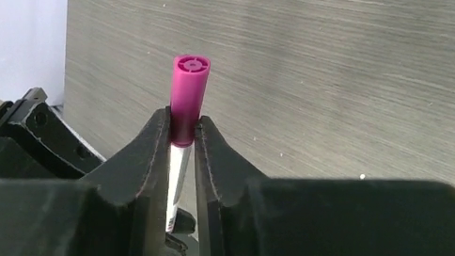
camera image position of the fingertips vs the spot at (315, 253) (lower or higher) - higher
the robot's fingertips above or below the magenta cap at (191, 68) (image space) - below
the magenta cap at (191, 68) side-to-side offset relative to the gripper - right by 0.3 centimetres
